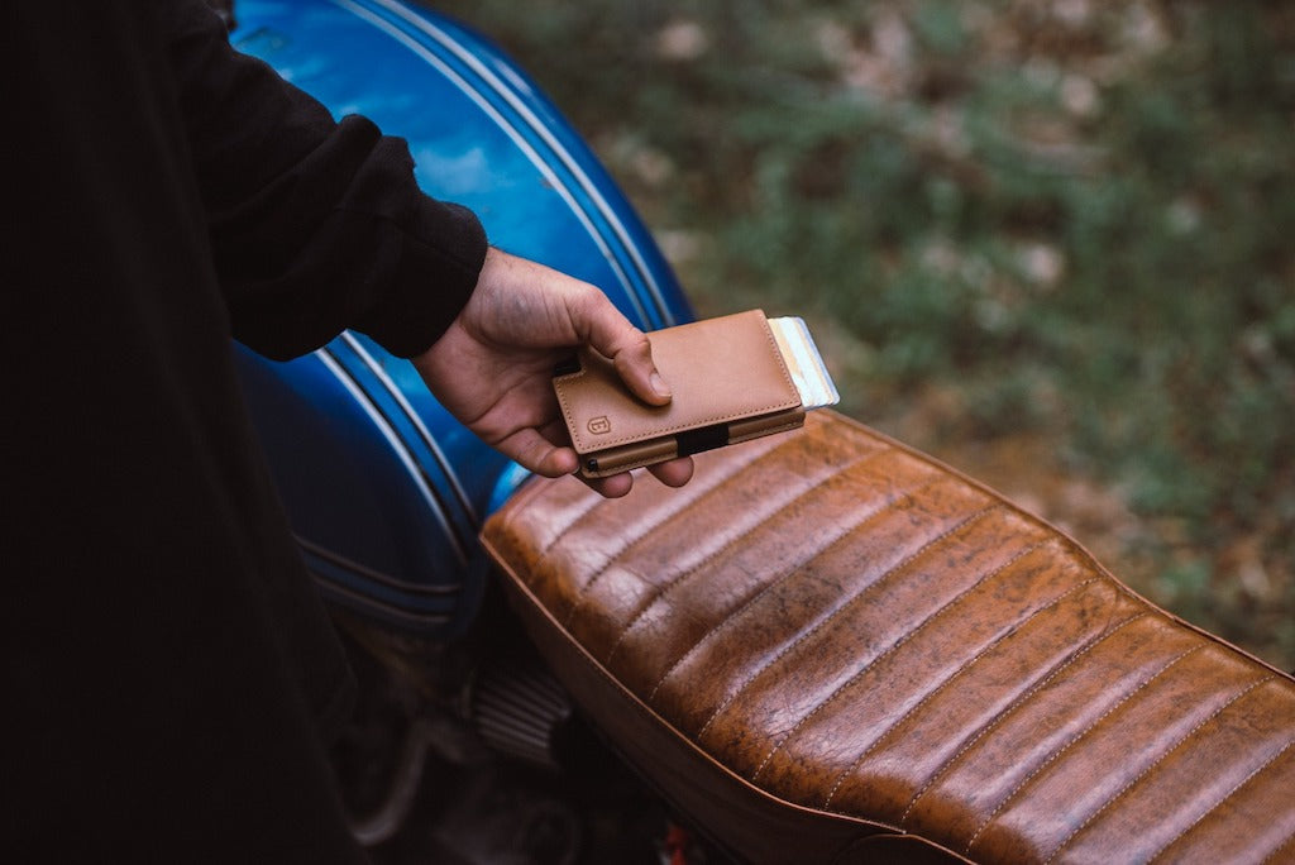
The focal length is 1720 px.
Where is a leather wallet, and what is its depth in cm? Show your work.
Location: (701, 402)
Opposite edges: (569, 429), (787, 367)
Span in the image = √((787 - 569)² + (429 - 367)²) = 227 px
Real span ≈ 10.2 cm
Distance from the camera = focal length × real span / span in the image = 1720 × 10.2 / 227 = 77.3 cm
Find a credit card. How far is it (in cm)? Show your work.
Location: (804, 363)
Opposite edges: (780, 318), (825, 404)
Span in the image = √((825 - 780)² + (404 - 318)²) = 97 px
Real span ≈ 4.5 cm
Distance from the camera = focal length × real span / span in the image = 1720 × 4.5 / 97 = 79.8 cm
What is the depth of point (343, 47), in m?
0.941
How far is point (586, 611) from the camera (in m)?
0.793
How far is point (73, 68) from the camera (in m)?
0.546
